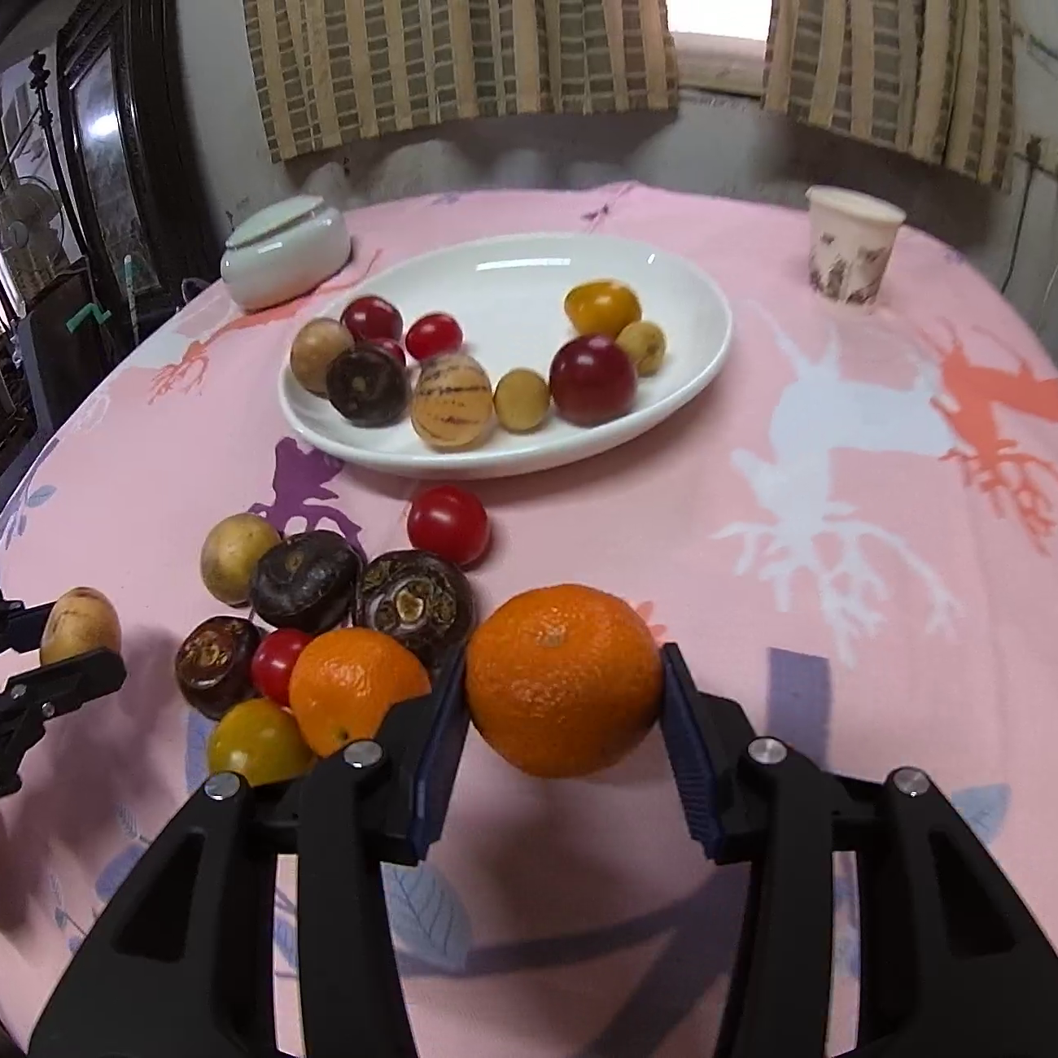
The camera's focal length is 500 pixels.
- In image coordinates where y increases downward, which object has the bigger y value: the paper cup or the tan round fruit @ (453, 391)?
a: the paper cup
b: the tan round fruit
- b
- Would a person facing the camera need to reach to their right to get the paper cup?
a: no
b: yes
- a
- If the photo is cropped starting at the lower edge, would the paper cup be removed before the tan round fruit @ (453, 391)?
a: no
b: yes
- a
- Which way does the paper cup travel if it's shoved outward, away from the photo's middle, left or right?
a: right
b: left
- a
